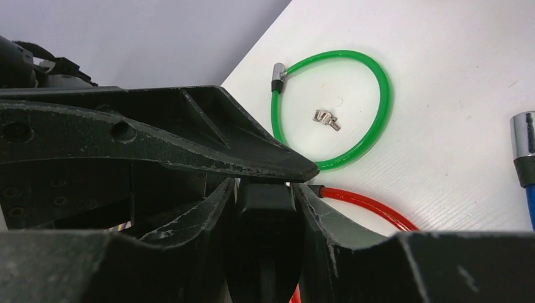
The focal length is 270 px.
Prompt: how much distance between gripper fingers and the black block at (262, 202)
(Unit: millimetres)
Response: 50 mm.

